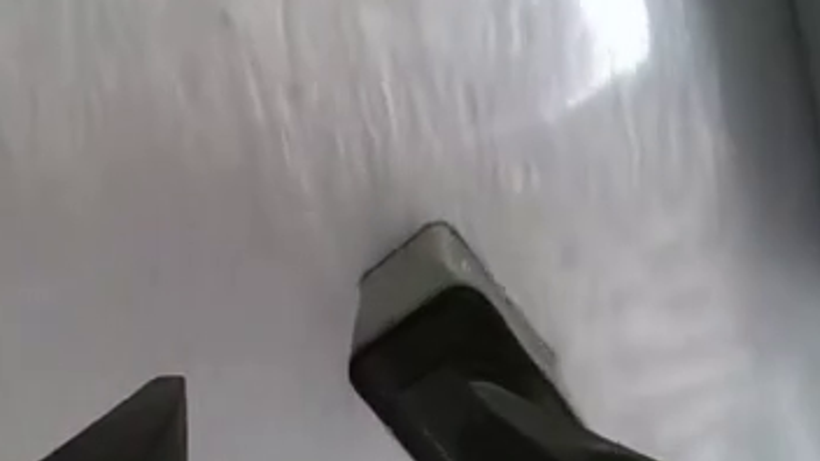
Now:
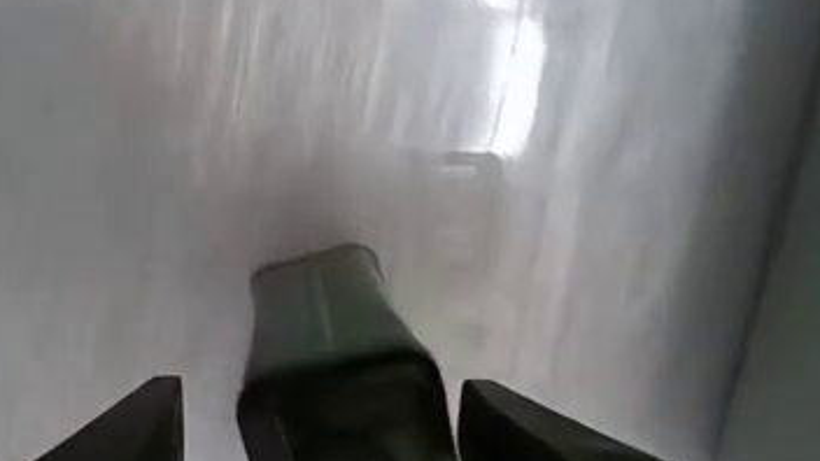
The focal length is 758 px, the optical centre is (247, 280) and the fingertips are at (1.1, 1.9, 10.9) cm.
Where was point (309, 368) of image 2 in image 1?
[384, 333]
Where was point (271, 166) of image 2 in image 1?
[339, 191]
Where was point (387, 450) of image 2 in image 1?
[466, 365]
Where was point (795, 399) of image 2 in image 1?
out of view
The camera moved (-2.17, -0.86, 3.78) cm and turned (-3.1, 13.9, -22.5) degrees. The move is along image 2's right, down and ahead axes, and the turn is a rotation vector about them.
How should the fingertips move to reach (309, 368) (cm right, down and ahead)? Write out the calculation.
Match in image 1: (384, 333)
Lens distortion: small
Without the rotation = (384, 333) rotated by (3.1, -13.9, 22.5) degrees = (181, 305)
Shift in x = 181 - 309 = -128 px
Pixels from centre = 181 - 247 = -66 px
Depth = (focal length * move right - pixels from centre * move ahead) / shift = (758 * (-2.17) - (-66) * 3.78) / (-128) = (-1644.86 - (-249.48)) / (-128) = -1395.38 / (-128) = 10.9 cm
Right of the camera = (x - centre x) * depth / focal length = (309 - 247) * 10.9 / 758 = 0.9 cm
Down from the camera = (y - centre y) * depth / focal length = (368 - 280) * 10.9 / 758 = 1.3 cm
Offset = (right, down, depth) - fingertips = (0.9, 1.3, 10.9) - (1.1, 1.9, 10.9) = (-0.2, -0.6, 0.0) cm
If I closed now, would that point be between the fingertips? yes
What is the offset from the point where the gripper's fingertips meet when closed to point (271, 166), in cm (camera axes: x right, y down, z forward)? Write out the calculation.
Match in image 1: (339, 191)
Lens distortion: small
Without the rotation = (339, 191) rotated by (3.1, -13.9, 22.5) degrees = (194, 157)
Shift in x = 194 - 271 = -77 px
Pixels from centre = 194 - 247 = -53 px
Depth = (focal length * move right - pixels from centre * move ahead) / shift = (758 * (-2.17) - (-53) * 3.78) / (-77) = (-1644.86 - (-200.34)) / (-77) = -1444.52 / (-77) = 18.8 cm
Right of the camera = (x - centre x) * depth / focal length = (271 - 247) * 18.8 / 758 = 0.6 cm
Down from the camera = (y - centre y) * depth / focal length = (166 - 280) * 18.8 / 758 = -2.8 cm
Offset = (right, down, depth) - fingertips = (0.6, -2.8, 18.8) - (1.1, 1.9, 10.9) = (-0.5, -4.7, 7.9) cm
If I closed now, would that point be between the fingertips? no
